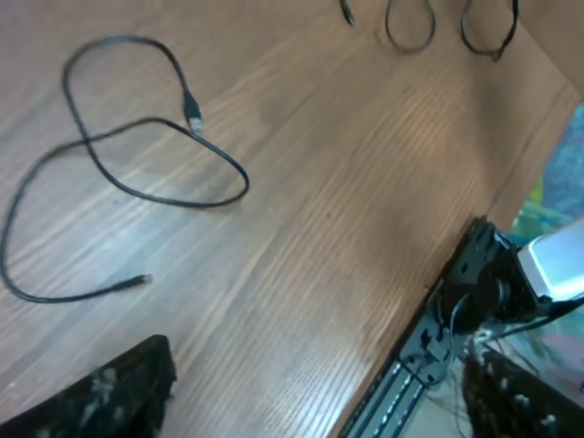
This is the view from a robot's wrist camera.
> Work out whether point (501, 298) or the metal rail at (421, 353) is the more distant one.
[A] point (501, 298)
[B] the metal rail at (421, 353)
[B]
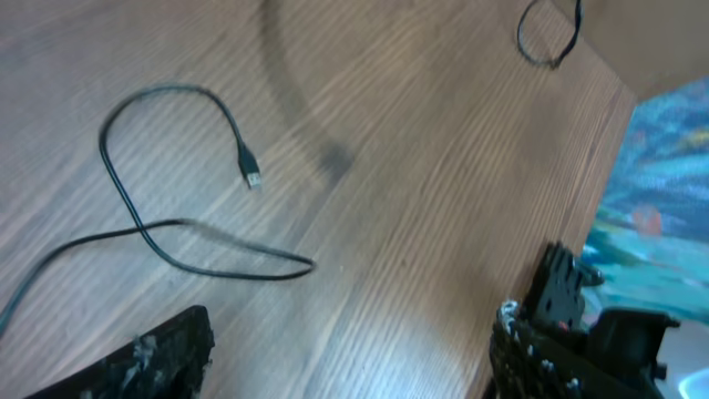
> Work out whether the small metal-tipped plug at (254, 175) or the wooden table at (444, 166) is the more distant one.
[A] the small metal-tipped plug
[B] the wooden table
[B]
